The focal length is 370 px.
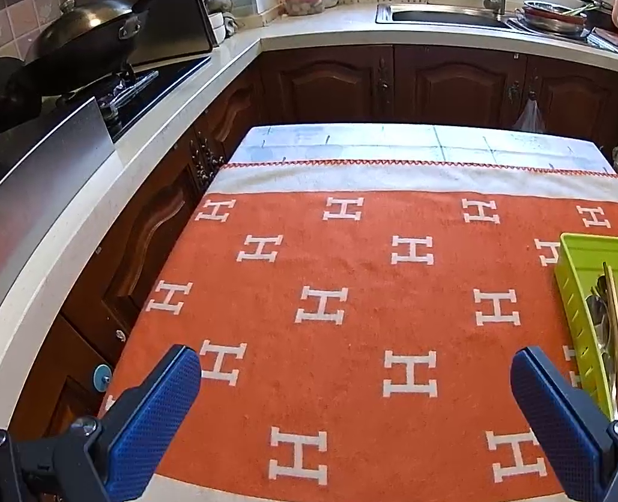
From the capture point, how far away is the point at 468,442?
0.243 meters

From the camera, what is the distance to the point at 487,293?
13.37 inches

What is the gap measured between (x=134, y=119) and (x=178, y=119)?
3.31 inches

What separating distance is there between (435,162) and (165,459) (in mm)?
500

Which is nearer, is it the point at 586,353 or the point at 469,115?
the point at 586,353

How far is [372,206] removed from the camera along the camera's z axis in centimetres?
45.6

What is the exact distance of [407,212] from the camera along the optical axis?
0.441 m

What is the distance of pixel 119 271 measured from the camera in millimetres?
457

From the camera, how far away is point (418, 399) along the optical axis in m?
0.278

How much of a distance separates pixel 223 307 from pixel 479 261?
277mm

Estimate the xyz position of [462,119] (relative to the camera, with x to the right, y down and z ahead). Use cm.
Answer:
(41.7, -36.5, 91.4)

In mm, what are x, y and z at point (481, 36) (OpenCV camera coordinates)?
(416, -539, 734)

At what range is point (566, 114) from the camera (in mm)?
817

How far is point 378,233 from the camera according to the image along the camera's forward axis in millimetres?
421

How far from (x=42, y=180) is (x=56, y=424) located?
10.89 inches

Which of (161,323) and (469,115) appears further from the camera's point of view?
(469,115)

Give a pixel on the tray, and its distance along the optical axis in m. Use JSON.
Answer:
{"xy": [602, 246], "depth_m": 0.311}

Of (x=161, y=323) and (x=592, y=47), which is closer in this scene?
(x=161, y=323)
